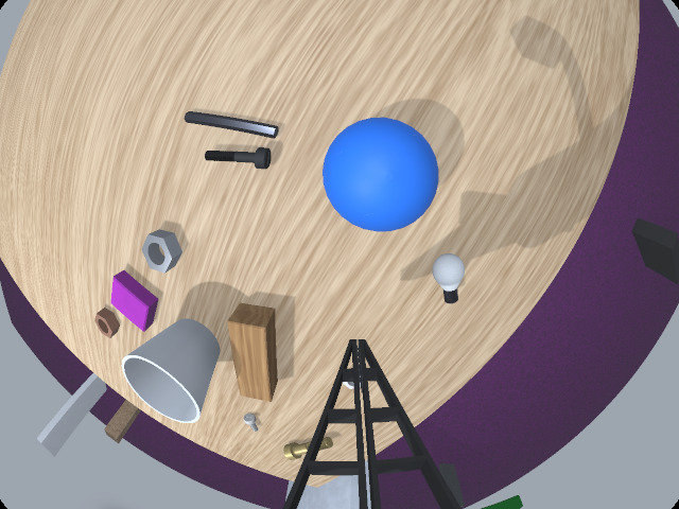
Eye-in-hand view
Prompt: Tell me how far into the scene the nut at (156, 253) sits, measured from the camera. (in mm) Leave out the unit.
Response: 196

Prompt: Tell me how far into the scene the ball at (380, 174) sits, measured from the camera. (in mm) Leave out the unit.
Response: 113

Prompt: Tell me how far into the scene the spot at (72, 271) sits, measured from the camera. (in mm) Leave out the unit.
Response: 219

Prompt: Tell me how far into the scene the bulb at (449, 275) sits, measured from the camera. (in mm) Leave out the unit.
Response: 173

